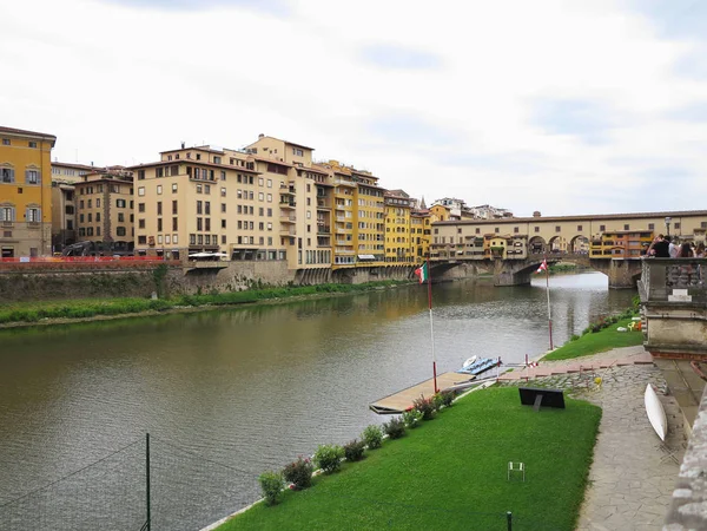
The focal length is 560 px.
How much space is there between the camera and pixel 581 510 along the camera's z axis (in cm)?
1105

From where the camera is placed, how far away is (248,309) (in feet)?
214

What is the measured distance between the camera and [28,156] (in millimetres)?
60688

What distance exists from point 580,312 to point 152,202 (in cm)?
5339

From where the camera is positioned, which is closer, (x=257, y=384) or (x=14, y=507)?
(x=14, y=507)

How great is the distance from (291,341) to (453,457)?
2892 centimetres

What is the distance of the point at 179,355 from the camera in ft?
122

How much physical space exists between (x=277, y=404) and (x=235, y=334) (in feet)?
72.8

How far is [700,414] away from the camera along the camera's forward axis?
267 cm

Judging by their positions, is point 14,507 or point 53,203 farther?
point 53,203

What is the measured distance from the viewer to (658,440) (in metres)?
14.4

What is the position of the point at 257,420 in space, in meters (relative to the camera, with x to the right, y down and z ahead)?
(-3.97, 6.41, 23.00)

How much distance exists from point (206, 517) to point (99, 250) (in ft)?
227

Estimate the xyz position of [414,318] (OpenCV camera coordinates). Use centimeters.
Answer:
(624, 539, 5719)

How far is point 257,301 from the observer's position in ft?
232

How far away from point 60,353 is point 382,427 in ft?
87.9

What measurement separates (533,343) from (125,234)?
195 ft

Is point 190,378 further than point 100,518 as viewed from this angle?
Yes

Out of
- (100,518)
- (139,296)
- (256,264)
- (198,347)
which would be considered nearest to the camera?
(100,518)

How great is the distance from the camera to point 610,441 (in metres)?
14.8

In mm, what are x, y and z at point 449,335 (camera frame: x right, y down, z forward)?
(7759, 5665, 44938)

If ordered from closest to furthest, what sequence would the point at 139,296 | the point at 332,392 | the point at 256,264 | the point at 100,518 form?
the point at 100,518 → the point at 332,392 → the point at 139,296 → the point at 256,264

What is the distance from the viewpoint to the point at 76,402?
26.0 metres
